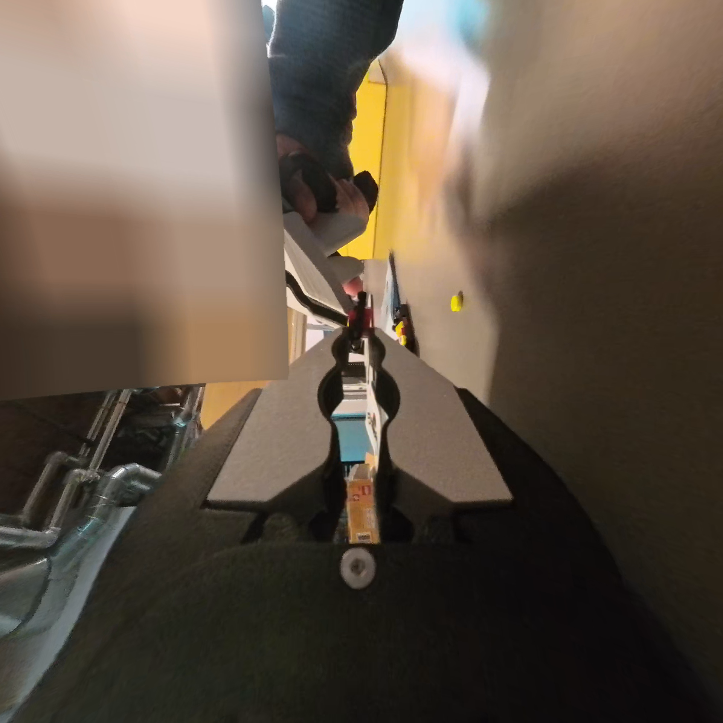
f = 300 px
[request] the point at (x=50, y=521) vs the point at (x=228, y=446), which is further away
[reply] The point at (x=50, y=521).
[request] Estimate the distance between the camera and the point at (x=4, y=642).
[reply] About 6.8 ft.
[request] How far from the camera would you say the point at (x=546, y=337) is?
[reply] About 0.3 ft.
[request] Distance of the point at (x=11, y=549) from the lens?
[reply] About 6.6 ft.
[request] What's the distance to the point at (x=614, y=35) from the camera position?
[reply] About 0.2 ft.
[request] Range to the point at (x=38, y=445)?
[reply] About 8.4 ft.
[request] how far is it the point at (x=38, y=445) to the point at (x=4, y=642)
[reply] About 4.4 ft.
